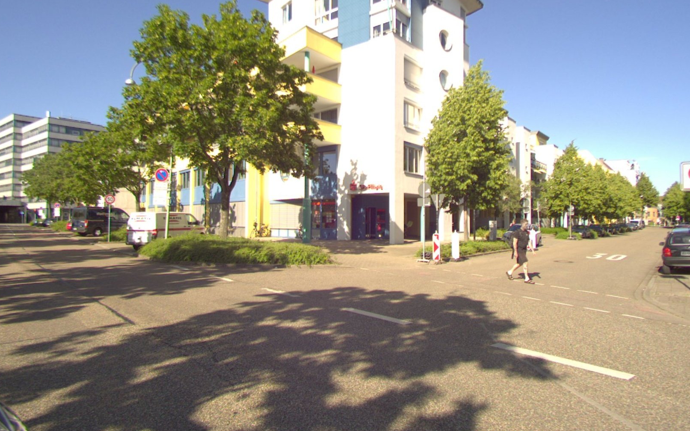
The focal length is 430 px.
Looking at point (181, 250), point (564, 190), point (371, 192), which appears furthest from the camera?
point (564, 190)

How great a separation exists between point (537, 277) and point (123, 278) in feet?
38.6

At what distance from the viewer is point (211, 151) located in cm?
2041

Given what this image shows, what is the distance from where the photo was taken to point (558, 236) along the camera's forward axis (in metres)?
51.9

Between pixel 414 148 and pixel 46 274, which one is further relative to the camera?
pixel 414 148

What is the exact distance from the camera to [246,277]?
39.7ft

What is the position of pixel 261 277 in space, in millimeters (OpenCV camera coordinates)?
(-2383, 1713, 12204)

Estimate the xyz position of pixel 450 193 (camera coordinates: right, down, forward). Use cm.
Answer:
(555, -115, 2246)

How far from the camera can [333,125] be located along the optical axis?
1094 inches

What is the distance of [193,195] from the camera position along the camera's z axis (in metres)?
40.7

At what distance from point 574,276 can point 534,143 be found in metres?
59.1

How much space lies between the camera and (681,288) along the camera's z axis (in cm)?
1085

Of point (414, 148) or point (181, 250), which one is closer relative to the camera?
point (181, 250)

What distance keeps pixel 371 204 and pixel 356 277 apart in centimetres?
1722

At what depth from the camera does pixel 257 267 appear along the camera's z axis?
14.6 metres

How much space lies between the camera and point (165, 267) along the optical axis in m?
14.7

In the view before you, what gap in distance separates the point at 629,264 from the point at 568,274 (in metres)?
5.97

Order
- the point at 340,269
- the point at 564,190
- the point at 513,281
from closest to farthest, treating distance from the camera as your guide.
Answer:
the point at 513,281 < the point at 340,269 < the point at 564,190

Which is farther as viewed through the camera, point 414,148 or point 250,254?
point 414,148

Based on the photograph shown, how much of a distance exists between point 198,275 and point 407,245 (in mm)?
15342

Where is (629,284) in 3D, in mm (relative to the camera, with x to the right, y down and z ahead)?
(7846, 1830, 11842)

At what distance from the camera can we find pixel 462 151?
21290 mm

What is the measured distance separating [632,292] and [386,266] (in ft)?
25.3
